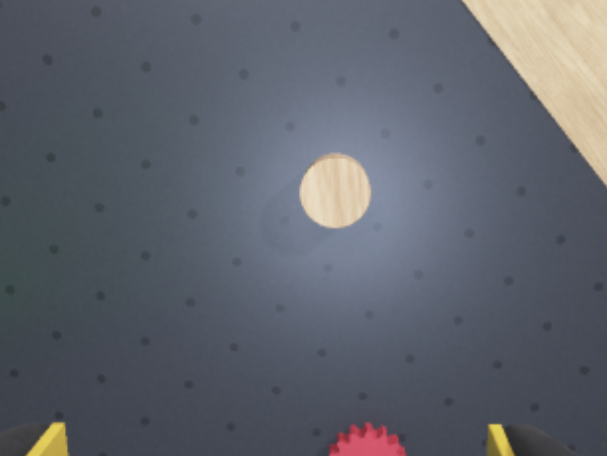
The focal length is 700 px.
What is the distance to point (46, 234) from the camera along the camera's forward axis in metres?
0.381

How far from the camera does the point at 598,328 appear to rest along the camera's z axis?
1.235 feet

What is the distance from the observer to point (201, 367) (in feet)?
1.288

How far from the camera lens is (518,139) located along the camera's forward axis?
0.358 metres

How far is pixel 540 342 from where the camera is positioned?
38.0cm

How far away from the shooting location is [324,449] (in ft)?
1.312

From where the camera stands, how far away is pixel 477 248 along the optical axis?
0.371 m

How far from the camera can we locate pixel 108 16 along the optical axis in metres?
0.356

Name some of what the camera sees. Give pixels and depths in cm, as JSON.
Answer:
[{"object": "cylinder", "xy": [336, 191], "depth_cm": 34.7}, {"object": "gear", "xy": [360, 451], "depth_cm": 38.8}]
